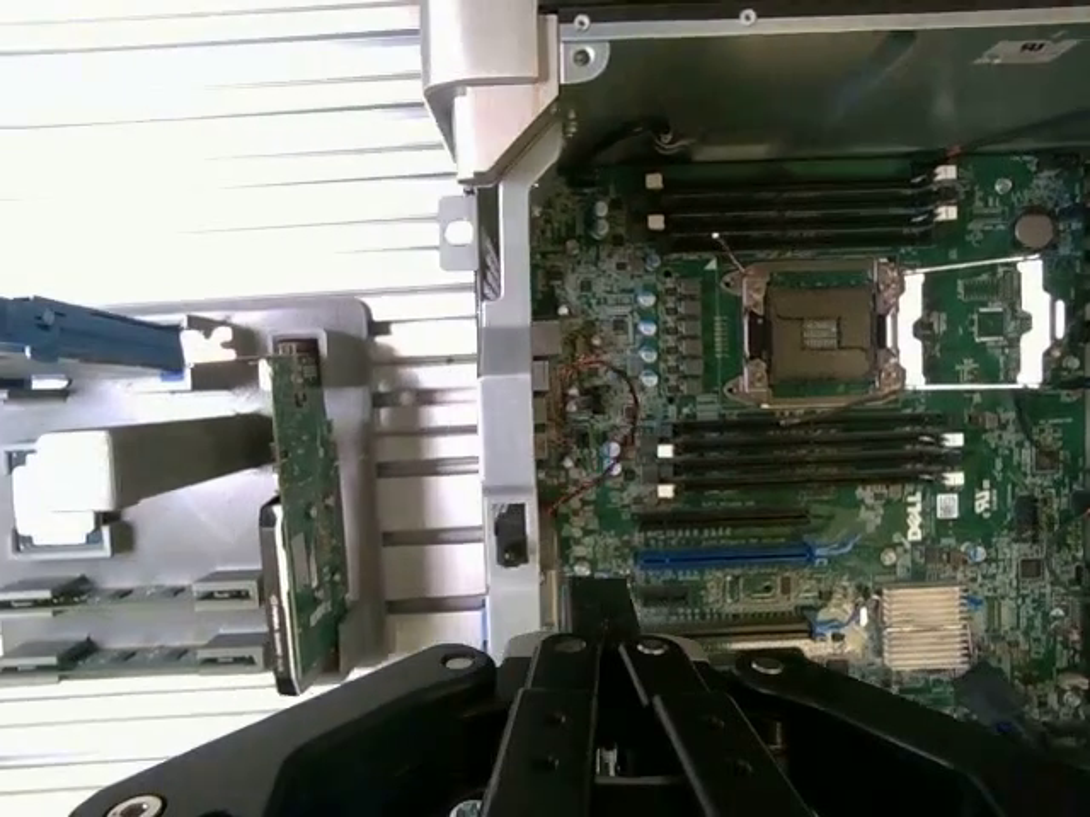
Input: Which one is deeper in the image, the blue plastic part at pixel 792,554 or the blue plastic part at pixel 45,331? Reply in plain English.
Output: That would be the blue plastic part at pixel 792,554.
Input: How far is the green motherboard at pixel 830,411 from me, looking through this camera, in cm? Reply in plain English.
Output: I'd estimate 35.5 centimeters.
